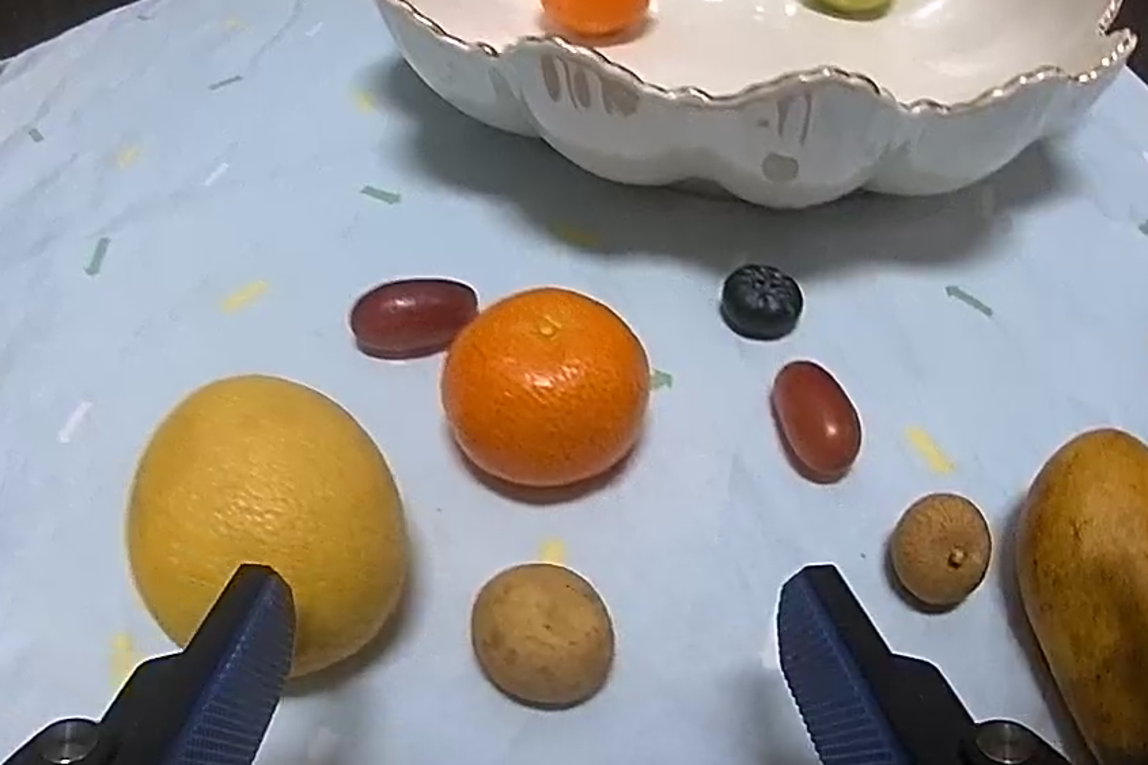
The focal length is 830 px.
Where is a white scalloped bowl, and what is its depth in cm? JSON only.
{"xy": [818, 144], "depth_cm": 18.9}
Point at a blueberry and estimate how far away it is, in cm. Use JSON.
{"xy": [760, 300], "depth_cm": 21.1}
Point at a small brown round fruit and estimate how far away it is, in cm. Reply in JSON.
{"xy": [542, 636], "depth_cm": 14.2}
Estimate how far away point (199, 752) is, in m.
0.08
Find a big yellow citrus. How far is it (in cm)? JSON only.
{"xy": [268, 511], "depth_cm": 13.1}
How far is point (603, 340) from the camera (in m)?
0.18
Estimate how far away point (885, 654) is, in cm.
8.9
